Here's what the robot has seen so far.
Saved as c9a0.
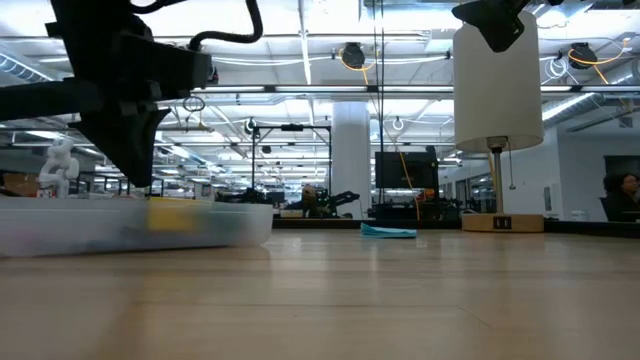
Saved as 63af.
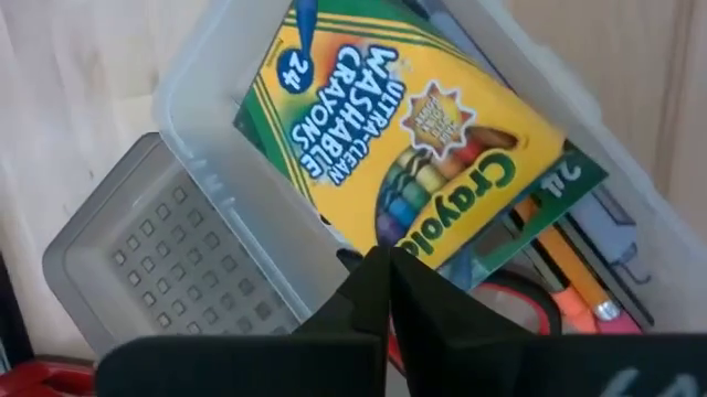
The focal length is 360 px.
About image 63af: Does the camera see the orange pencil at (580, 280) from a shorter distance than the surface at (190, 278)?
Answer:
yes
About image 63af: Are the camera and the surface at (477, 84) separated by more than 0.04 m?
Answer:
yes
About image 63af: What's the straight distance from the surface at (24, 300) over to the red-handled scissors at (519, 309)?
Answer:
Just about 0.435 m.
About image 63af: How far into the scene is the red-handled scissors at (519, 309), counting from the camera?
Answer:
Around 0.150 m.
